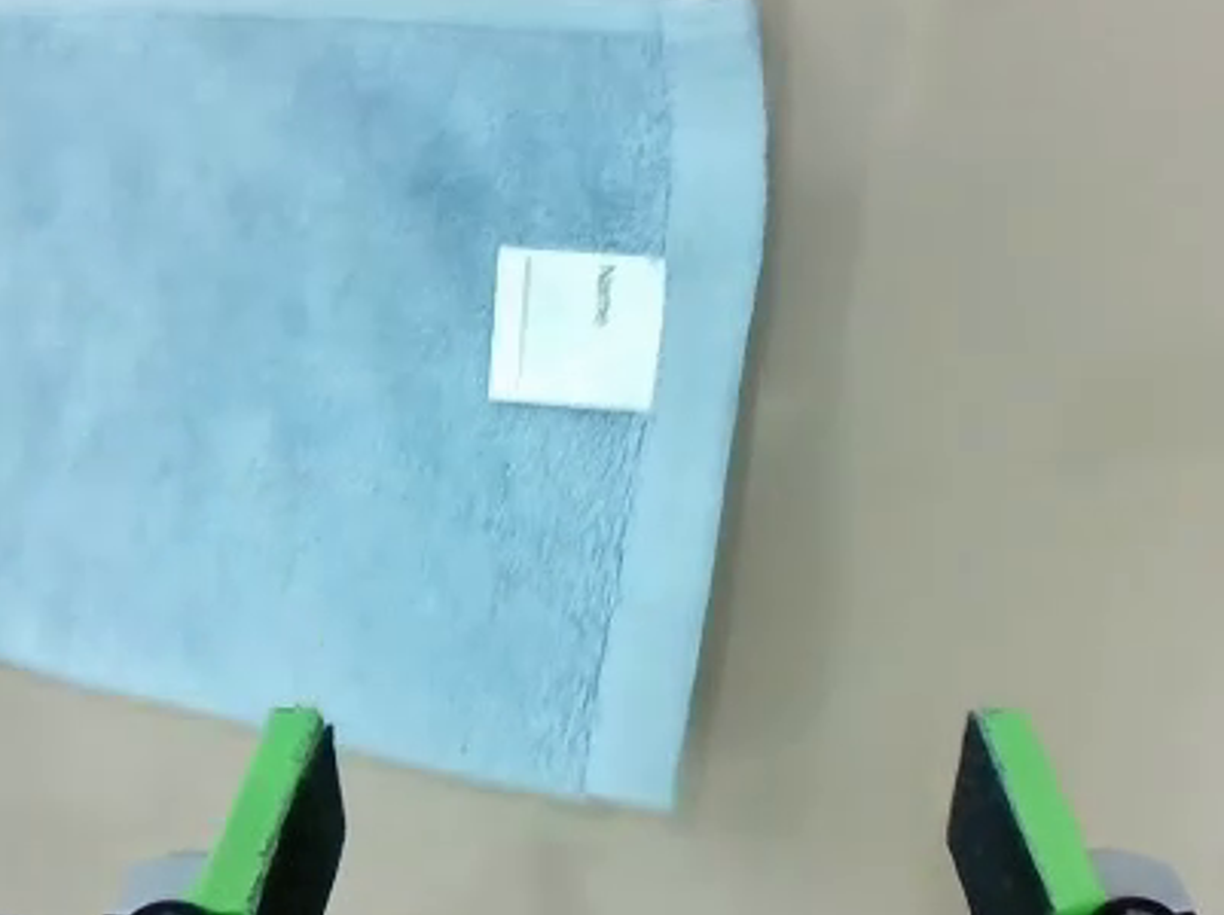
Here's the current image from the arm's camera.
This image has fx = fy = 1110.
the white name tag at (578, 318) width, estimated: 1.4 inches
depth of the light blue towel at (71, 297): 9.6 inches
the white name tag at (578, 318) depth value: 9.0 inches
